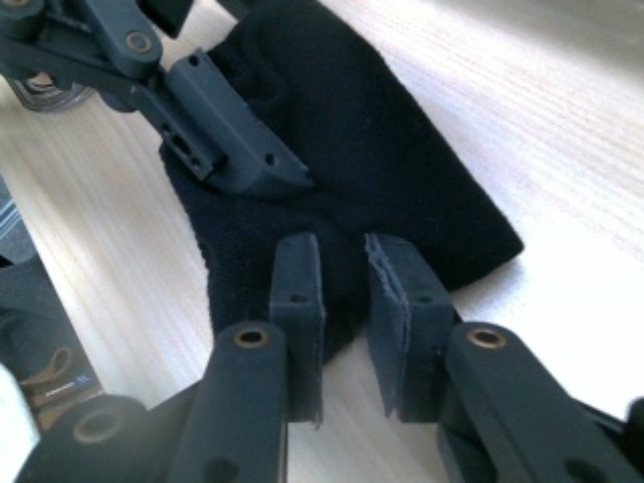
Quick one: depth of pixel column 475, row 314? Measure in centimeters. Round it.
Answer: 11
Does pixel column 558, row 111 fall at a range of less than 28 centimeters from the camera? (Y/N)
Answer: Y
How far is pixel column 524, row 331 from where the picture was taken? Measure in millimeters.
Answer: 107
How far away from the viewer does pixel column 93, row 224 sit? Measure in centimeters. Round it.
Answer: 17
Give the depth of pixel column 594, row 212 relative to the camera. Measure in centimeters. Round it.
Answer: 11
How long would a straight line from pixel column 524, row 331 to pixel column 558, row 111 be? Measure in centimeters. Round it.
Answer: 6
